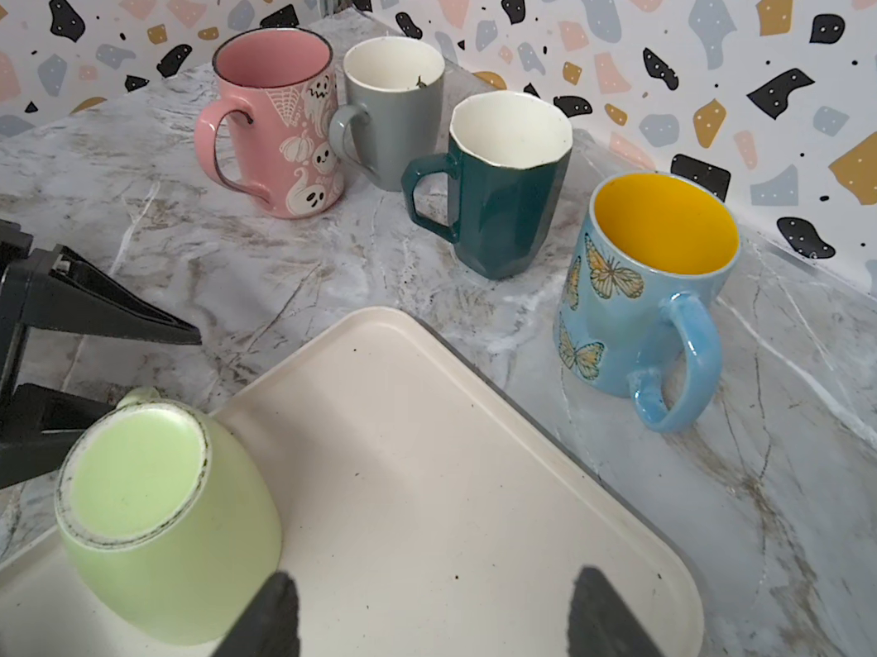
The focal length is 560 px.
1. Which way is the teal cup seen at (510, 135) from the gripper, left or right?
Right
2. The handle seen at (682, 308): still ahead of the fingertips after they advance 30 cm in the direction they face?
No
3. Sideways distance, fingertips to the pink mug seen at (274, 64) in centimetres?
Left 12.1 cm
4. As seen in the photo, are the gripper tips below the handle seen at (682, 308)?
Yes
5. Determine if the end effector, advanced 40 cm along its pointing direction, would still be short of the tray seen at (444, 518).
No
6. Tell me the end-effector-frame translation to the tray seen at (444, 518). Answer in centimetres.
Right 0.8 cm, down 16.8 cm, forward 16.4 cm
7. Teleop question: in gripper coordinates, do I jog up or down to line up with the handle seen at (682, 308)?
Down
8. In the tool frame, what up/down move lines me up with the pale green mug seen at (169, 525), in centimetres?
Down 8.6 cm
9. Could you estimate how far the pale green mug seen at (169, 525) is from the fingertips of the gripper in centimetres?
Around 16.0 cm
